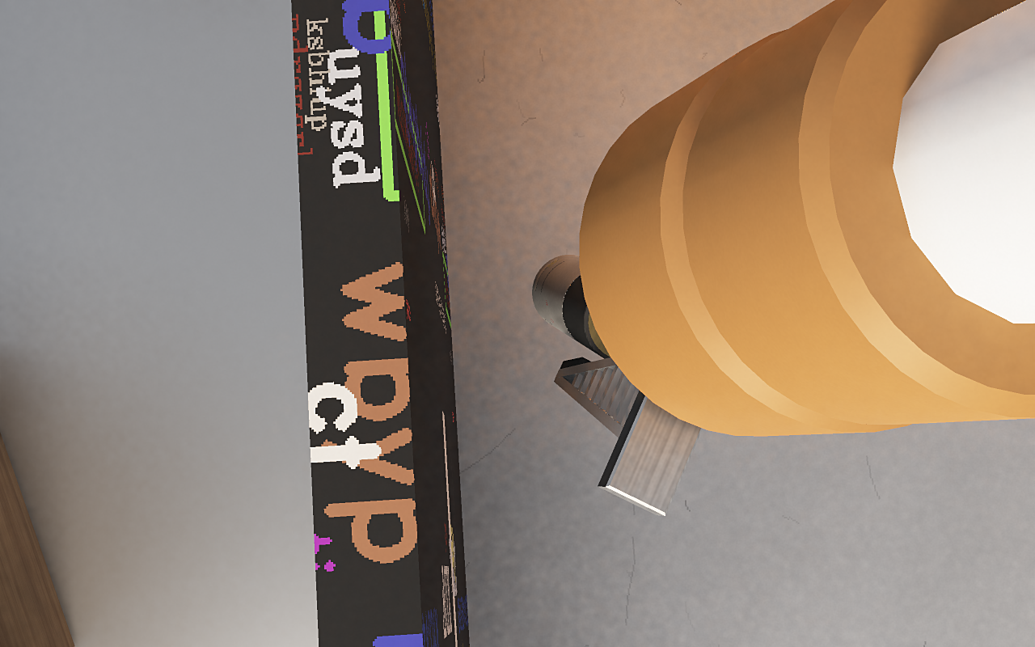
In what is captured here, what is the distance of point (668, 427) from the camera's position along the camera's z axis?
0.991 feet

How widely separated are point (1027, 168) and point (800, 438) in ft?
1.292

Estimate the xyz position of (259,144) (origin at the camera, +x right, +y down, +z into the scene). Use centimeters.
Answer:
(-25.2, -17.5, 149.9)

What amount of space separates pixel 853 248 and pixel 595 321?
0.311 ft

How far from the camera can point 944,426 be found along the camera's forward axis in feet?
1.859

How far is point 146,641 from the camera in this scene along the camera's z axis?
1.423 meters

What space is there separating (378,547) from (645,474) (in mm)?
54

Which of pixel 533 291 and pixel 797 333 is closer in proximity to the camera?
pixel 797 333

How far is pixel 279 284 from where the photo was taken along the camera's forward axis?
4.844 feet

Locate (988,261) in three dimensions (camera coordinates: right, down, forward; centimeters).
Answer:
(6.0, -0.8, 19.6)

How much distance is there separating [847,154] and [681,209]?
5.0 cm

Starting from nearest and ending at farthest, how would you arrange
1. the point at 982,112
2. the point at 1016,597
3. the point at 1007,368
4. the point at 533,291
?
the point at 982,112
the point at 1007,368
the point at 533,291
the point at 1016,597

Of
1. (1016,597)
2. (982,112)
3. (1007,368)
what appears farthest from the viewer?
(1016,597)

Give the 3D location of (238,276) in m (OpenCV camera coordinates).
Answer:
(-0.268, -0.045, 1.478)

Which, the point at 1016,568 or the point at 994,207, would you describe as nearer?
the point at 994,207

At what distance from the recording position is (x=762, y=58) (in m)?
0.237

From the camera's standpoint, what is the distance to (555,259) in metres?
0.427

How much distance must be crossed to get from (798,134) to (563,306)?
183mm

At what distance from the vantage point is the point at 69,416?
1456mm

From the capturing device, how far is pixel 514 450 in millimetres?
565

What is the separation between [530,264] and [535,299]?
152 millimetres

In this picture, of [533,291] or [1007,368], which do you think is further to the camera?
[533,291]

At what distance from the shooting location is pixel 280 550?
1436 mm
